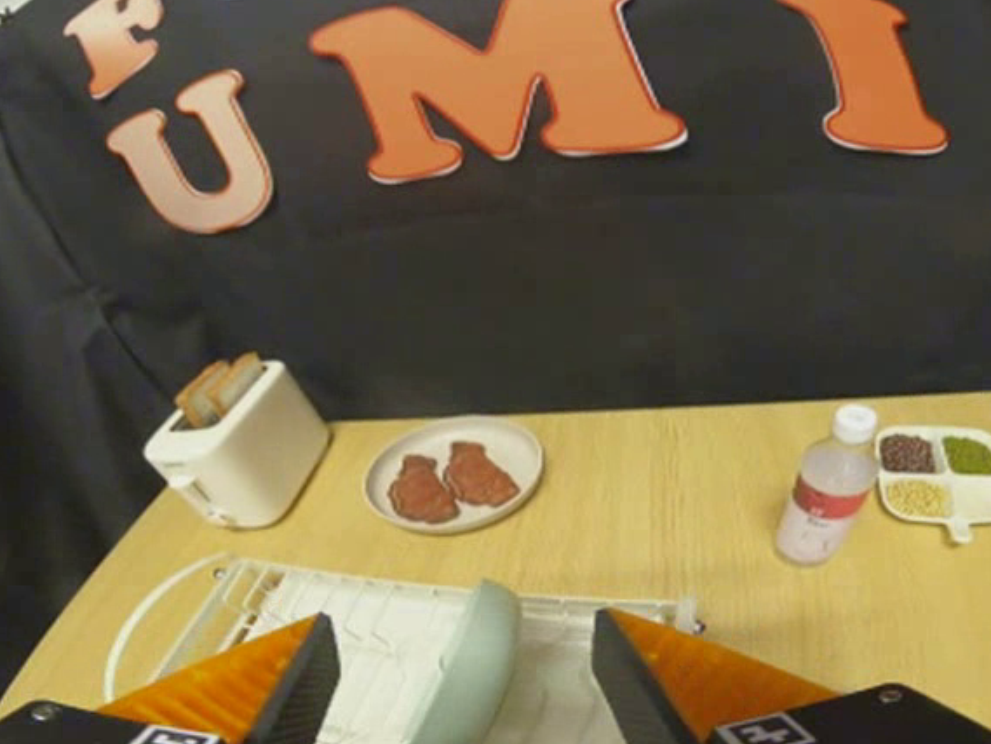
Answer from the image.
Query: Quick one: is the plate at 514,450 under 10 inches wide? Return a boolean.
Result: true
Query: Guess how far the bottle is from the lens. Report lengths in inches.
Result: 12.7 inches
